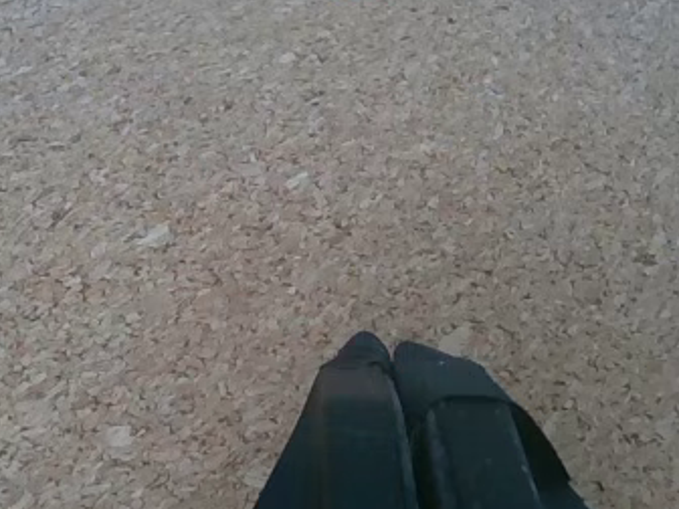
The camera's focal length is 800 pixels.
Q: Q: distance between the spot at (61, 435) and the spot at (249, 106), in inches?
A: Approx. 2.8 in.
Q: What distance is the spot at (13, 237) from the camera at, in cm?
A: Approx. 12.6 cm.
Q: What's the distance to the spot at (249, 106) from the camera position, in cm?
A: Approx. 14.9 cm.
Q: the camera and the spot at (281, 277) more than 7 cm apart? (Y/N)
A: Y.
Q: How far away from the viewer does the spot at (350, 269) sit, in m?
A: Approx. 0.122 m.
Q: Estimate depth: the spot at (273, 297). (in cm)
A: Approx. 11.8 cm.
